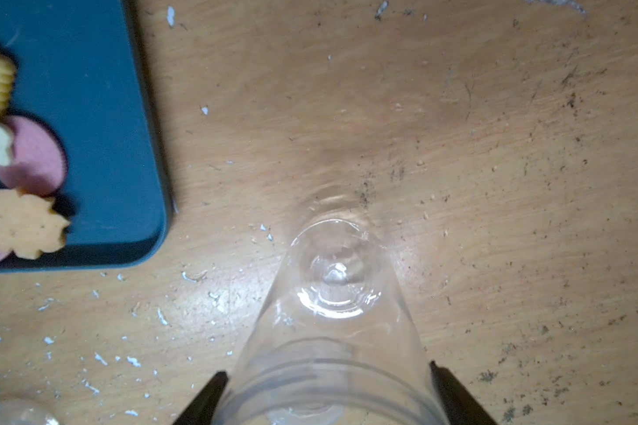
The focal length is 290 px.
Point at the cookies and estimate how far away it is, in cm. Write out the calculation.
Pixel: (18, 226)
Edges: (11, 251), (27, 193)
Size in pixels = sqrt((27 - 11)**2 + (251 - 193)**2) = 60 px
Physical size ~ 3.6 cm
Distance = focal length * physical size / size in pixels = 290 * 3.6 / 60 = 17.4 cm
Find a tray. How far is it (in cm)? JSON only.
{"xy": [104, 94], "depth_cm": 16.2}
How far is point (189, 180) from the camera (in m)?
0.179
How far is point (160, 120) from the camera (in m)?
0.168
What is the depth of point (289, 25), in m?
0.154
